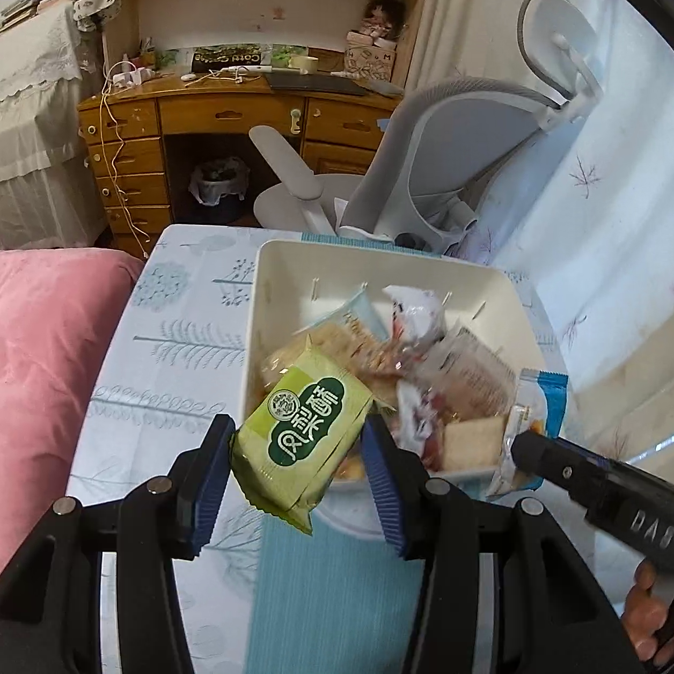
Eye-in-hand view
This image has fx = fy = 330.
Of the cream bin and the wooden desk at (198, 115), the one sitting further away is the wooden desk.
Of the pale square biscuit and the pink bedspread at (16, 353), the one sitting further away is the pink bedspread.
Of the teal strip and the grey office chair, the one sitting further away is the grey office chair.
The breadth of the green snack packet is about 3.6 cm.
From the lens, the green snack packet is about 11.2 cm away.
